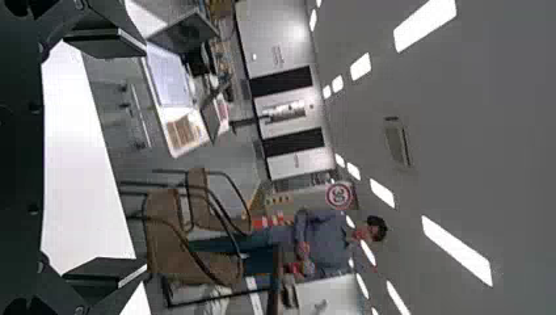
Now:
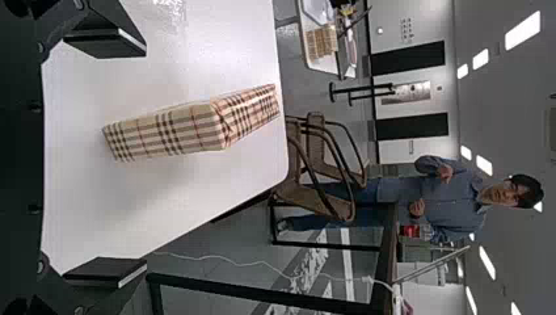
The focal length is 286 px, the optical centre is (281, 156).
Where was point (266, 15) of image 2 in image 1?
[104, 186]
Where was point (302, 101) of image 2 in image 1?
hidden
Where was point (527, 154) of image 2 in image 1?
[379, 162]
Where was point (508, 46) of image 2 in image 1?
[353, 77]
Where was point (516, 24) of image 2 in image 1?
[355, 59]
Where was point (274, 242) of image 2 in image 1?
[169, 305]
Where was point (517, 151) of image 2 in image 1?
[373, 160]
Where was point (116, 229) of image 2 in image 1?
out of view
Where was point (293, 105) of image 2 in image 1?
hidden
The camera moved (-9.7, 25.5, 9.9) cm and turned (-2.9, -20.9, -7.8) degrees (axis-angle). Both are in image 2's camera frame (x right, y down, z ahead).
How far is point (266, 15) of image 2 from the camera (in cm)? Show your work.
In image 1: (104, 186)
Lens distortion: small
Corrected for the turn = (104, 186) rotated by (2.9, 20.9, 7.8) degrees = (225, 154)
Parallax in y = 154 - 15 = 139 px
Pixels from centre = 154 - 156 = -2 px
Depth = (focal length · move down - pixels from centre · move ahead) / parallax = (286 · 25.5 - (-2) · 9.9) / 139 = (7293 - (-19.8)) / 139 = 7312.8 / 139 = 52.6 cm
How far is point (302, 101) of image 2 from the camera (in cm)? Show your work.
In image 1: hidden, so can't triangulate
Estimated depth ≈ 317.2 cm
